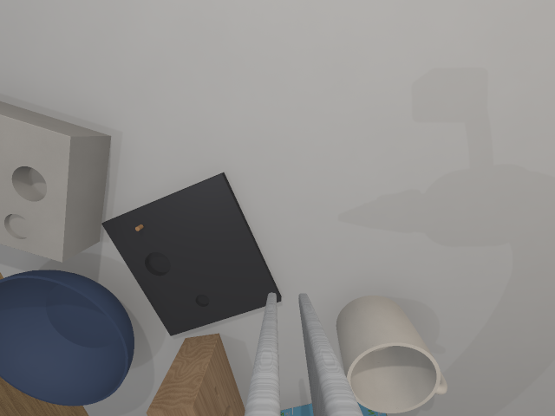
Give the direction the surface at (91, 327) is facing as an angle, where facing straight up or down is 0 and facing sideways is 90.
0°.
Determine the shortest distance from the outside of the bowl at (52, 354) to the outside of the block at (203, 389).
4.1cm.
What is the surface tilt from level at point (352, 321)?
88°.
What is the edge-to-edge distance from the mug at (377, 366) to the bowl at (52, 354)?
22.3cm.
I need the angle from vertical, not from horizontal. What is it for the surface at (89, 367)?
45°.
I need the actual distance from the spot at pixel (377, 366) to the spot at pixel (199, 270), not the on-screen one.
23.0cm.
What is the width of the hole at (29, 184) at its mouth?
3.2cm.
